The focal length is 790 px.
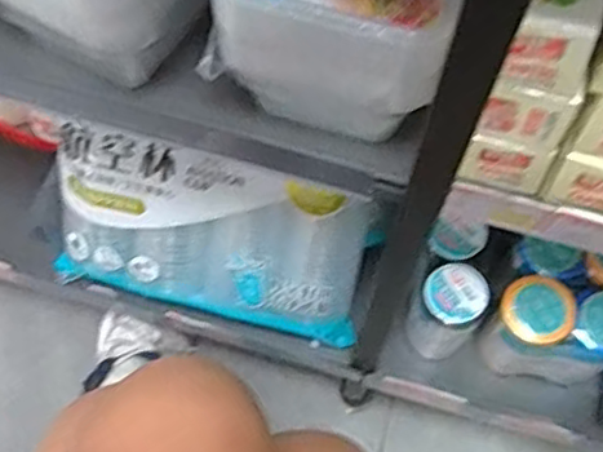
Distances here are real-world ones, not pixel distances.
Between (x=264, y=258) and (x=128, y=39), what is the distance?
0.938 feet

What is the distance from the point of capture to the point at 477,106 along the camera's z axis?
29.0cm

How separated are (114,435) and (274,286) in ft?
1.073

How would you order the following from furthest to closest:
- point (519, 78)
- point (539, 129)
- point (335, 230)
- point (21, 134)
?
point (21, 134), point (335, 230), point (539, 129), point (519, 78)

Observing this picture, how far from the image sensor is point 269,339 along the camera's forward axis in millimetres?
719

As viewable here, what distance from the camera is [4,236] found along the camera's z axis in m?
0.751

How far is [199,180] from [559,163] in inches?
11.96

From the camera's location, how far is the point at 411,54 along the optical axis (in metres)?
0.359

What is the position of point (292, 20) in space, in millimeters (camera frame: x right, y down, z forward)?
(-4, -93, 355)

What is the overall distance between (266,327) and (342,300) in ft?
0.266

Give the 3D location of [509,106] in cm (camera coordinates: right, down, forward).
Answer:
(10.0, -5.7, 37.7)

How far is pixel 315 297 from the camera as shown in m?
0.659

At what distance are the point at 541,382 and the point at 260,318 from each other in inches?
10.14

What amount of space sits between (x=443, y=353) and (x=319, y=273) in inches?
5.50

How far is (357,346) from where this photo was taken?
2.248ft

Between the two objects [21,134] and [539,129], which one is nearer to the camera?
[539,129]

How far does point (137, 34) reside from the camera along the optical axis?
15.94 inches

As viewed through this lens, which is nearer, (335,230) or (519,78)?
(519,78)

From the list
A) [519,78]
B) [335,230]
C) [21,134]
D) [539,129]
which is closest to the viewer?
[519,78]

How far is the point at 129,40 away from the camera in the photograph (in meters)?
0.406

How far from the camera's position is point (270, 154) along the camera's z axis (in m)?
0.463

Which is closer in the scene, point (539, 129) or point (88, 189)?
point (539, 129)

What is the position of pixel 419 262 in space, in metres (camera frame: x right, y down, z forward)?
(0.096, 0.030, 0.640)
